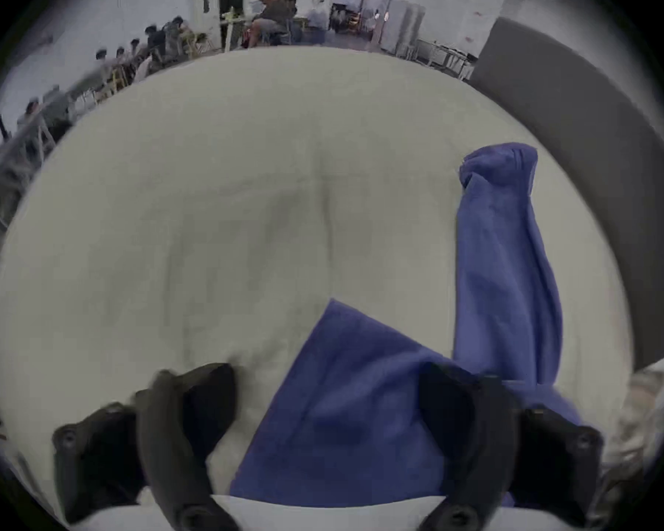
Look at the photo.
What depth would a depth sensor at the camera report for the spot at pixel [436, 103]? Give it in metres. Leave out the unit.
0.251
What's the range from the camera to the spot at pixel [260, 89]? Give it in metres. Leave out the unit.
0.178
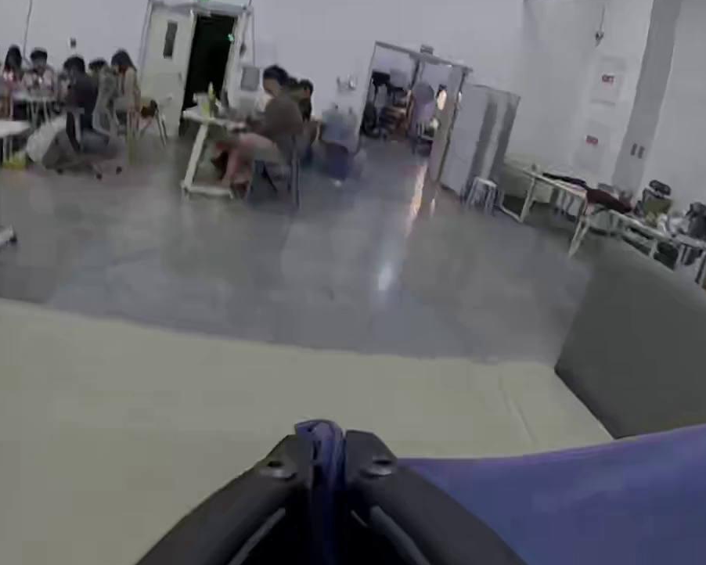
What depth would a depth sensor at the camera report for the spot at pixel [69, 323]? Give it in metres. Leave out the unit.
1.105
What's the range from the camera to the spot at pixel [253, 73]? Give it in metres. Leave out the unit.
5.830
